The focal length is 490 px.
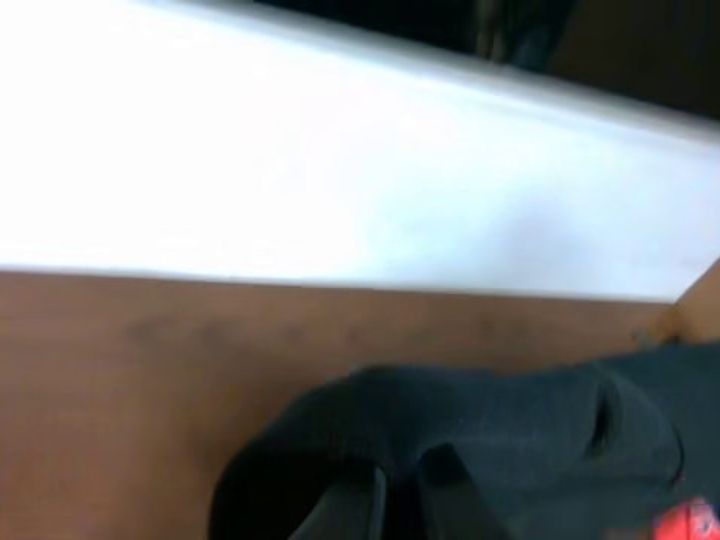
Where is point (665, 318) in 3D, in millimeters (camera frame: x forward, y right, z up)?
(1010, 669, -107)

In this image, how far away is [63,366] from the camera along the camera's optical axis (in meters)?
0.608

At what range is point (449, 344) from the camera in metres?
0.792

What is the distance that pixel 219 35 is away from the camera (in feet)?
1.724

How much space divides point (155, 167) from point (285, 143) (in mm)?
160

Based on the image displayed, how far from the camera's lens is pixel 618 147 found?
2.337 ft

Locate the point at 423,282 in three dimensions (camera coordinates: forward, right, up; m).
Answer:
(0.853, 0.114, -0.022)

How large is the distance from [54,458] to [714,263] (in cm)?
117.8

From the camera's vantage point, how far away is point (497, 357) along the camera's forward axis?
0.798 m

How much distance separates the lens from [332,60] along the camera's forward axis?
56.1 centimetres

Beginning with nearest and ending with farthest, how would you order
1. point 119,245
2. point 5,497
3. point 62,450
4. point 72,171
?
point 5,497
point 62,450
point 72,171
point 119,245

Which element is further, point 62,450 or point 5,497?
point 62,450

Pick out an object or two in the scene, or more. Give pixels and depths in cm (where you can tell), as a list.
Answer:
- black fabric [516, 435]
- white wall [291, 164]: 64.2 cm

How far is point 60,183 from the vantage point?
611mm

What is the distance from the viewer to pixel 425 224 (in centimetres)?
75.5

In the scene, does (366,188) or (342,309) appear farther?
(342,309)

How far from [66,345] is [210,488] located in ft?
0.844

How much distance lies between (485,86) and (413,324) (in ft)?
1.258
